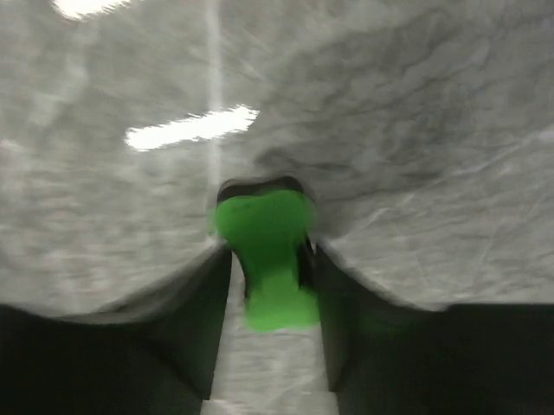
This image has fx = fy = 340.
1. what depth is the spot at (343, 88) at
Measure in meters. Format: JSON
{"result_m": 0.133}
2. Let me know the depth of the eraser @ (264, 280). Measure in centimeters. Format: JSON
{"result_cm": 13.6}
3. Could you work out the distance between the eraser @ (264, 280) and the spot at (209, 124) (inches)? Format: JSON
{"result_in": 2.8}
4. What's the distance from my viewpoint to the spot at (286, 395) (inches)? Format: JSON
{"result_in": 11.8}
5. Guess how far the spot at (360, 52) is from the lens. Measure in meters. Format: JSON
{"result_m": 0.124}
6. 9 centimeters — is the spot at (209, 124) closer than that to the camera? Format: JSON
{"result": false}
